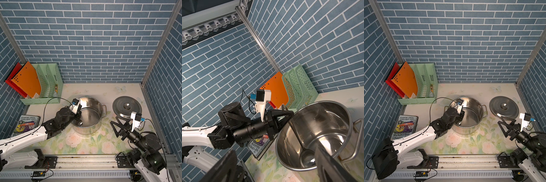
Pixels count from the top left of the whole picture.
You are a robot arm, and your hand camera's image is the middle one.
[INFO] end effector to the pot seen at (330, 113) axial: 27 centimetres
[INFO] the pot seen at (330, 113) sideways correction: right by 22 centimetres
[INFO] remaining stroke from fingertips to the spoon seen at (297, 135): 25 centimetres
